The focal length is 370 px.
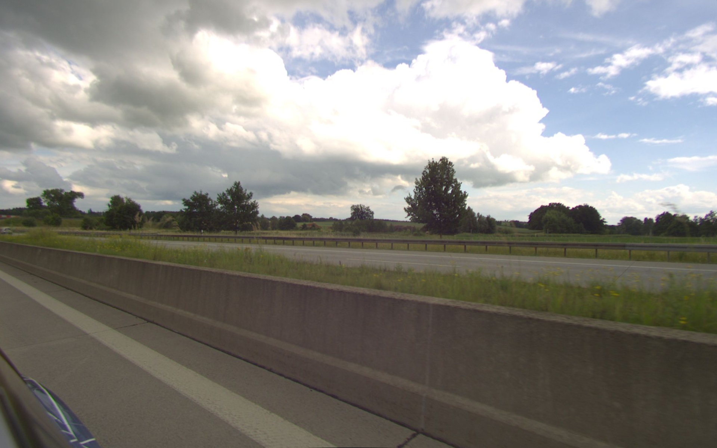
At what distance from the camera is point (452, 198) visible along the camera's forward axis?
1368 inches

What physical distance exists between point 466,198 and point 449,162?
3834 mm

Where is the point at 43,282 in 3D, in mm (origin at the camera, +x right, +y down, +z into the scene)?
(-8879, 1660, 10678)

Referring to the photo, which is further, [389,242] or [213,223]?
[213,223]

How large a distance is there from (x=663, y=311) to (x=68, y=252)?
40.4 ft

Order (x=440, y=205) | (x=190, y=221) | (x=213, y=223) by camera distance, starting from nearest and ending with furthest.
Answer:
1. (x=440, y=205)
2. (x=213, y=223)
3. (x=190, y=221)

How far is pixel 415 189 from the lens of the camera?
3867cm

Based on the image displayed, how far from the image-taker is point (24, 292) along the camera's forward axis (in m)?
9.04

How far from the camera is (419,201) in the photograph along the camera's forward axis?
37169mm

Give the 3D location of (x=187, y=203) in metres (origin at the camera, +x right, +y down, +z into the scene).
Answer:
(-30.44, -3.48, 68.56)

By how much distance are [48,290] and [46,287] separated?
0.67 metres

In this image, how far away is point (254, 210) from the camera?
63.2m

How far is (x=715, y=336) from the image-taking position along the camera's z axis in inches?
71.1

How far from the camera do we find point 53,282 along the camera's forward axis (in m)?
10.4

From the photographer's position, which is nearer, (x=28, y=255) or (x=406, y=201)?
(x=28, y=255)

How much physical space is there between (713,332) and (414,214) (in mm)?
35592

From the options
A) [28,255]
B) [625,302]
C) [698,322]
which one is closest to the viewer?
[698,322]

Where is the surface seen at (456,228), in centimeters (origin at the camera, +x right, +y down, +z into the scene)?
(982, 56, 3549)

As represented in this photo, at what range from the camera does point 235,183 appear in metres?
62.5

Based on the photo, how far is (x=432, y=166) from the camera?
36718mm

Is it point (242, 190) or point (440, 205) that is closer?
point (440, 205)

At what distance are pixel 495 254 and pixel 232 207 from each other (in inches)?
1884

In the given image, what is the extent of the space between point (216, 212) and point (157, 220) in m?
56.6
